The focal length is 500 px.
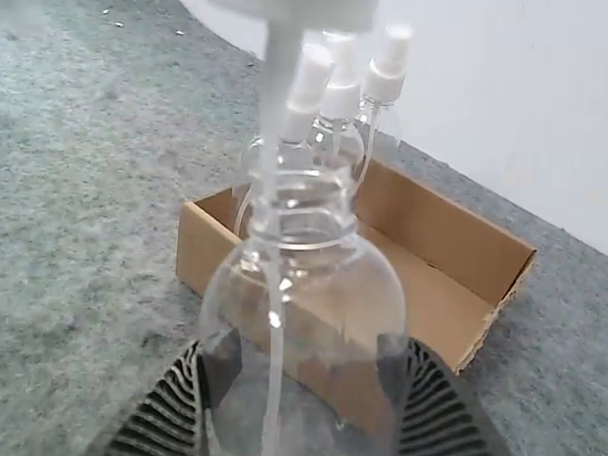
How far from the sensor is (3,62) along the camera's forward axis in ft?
1.693

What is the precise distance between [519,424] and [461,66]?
37.9cm

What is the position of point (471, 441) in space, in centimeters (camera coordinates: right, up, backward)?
(2.9, -3.7, -8.4)

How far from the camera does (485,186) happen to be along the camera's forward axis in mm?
534

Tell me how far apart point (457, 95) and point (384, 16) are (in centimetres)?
12.3

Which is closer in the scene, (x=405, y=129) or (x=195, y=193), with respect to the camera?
(x=195, y=193)

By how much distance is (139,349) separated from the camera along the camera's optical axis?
0.863 feet

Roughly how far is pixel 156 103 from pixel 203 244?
0.292 metres

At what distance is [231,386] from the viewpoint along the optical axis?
0.376 ft

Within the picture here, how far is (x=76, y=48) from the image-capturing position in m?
0.585

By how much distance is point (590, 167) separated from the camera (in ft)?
1.496

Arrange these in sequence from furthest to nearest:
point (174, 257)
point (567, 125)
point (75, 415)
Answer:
1. point (567, 125)
2. point (174, 257)
3. point (75, 415)

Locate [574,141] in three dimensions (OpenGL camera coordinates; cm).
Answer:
(25.5, 8.1, -46.0)

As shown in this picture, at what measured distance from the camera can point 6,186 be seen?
36.0 centimetres

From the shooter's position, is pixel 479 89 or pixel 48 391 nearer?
pixel 48 391

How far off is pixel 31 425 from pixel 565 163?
1.546 feet

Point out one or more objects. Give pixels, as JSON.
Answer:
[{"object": "open bottle", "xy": [299, 295]}]

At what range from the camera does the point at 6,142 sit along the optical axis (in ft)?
1.321
